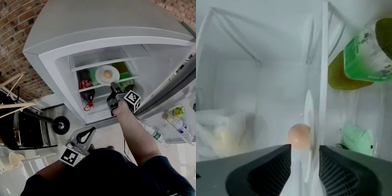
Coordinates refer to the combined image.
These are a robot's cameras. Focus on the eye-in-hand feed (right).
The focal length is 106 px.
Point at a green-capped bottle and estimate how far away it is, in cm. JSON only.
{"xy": [386, 48], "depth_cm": 12.2}
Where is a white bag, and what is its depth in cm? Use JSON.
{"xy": [220, 131], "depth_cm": 23.1}
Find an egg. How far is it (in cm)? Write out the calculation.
Location: (300, 135)
Edges: (299, 124), (299, 148)
Span in the image = 148 - 124 = 24 px
Real span: about 3.3 cm
Distance from the camera = focal length * real span / span in the image = 106 * 3.3 / 24 = 14.6 cm
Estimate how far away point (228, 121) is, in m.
0.249
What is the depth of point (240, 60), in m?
0.385
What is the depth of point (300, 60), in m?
0.383
